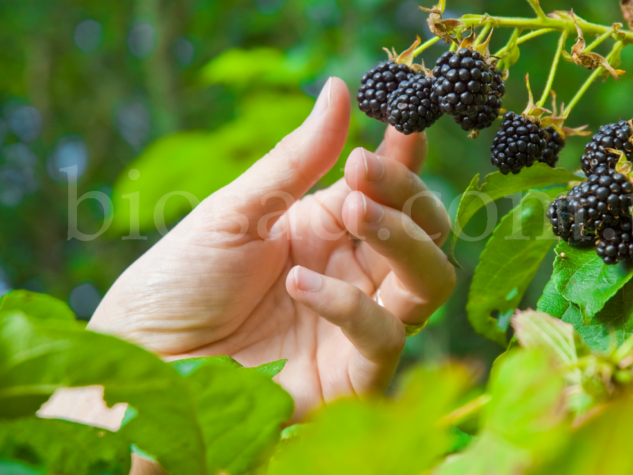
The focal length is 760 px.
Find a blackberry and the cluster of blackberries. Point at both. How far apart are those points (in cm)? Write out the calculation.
Blackberry: at (462, 82), depth: about 28.2 cm
Cluster of blackberries: at (614, 210), depth: about 24.4 cm
Gap in the image plane: about 6.5 cm
Depth gap = 28.2 - 24.4 = 3.8 cm
Straight-line distance = sqrt(gap in the image plane^2 + depth gap^2) = sqrt(6.5^2 + 3.8^2) = 7.5 cm
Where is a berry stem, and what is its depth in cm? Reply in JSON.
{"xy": [570, 27], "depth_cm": 27.1}
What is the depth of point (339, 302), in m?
0.364
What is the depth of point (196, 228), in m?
0.413
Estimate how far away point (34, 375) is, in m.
0.160
